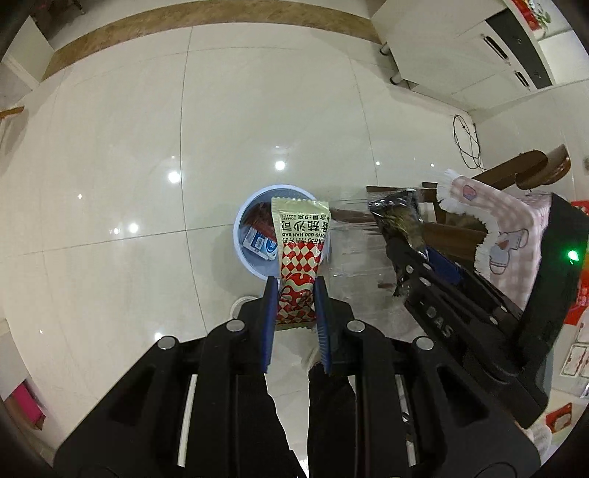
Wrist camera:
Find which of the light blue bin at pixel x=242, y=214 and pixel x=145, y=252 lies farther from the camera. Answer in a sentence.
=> Pixel x=145, y=252 is farther.
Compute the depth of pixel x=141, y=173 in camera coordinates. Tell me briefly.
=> Estimated at 0.630 m.
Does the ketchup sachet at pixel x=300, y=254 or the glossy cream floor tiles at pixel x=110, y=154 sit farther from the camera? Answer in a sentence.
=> The glossy cream floor tiles are deeper.
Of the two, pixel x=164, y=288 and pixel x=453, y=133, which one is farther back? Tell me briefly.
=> Looks like pixel x=453, y=133.
